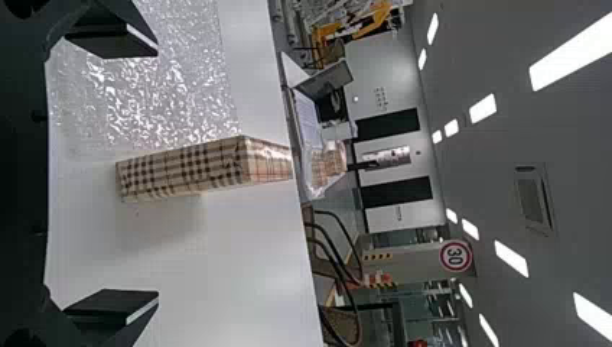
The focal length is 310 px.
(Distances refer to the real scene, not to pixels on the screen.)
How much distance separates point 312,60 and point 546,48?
3341mm

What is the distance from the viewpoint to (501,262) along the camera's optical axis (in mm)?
5423

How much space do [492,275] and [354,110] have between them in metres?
6.508

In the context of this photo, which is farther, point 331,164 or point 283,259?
point 331,164

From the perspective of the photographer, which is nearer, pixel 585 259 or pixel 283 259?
pixel 283 259

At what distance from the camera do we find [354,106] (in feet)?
34.967

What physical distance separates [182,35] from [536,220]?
457.4cm

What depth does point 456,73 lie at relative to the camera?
6.255 meters

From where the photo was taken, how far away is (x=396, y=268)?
25.886 ft

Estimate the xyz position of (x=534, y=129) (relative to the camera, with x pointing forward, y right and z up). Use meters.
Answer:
(3.515, 2.532, 0.482)

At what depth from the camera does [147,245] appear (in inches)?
10.31

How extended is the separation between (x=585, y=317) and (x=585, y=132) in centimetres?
191.4

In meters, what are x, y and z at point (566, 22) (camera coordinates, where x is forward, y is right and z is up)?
(2.664, 2.187, 1.280)

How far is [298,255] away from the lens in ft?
2.019

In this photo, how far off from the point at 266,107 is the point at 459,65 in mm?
6402

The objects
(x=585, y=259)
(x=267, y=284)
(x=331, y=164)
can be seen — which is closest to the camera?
(x=267, y=284)

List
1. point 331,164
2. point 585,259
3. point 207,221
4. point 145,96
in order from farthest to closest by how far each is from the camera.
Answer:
point 585,259
point 331,164
point 207,221
point 145,96

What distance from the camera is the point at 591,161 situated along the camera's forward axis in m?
2.642

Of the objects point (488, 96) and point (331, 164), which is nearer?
point (331, 164)

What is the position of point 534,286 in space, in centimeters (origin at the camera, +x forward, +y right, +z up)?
(424.8, 306.1, -157.2)

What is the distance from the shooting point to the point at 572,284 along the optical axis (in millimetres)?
3281

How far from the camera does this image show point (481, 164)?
223.53 inches

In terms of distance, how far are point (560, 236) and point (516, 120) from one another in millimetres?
1482
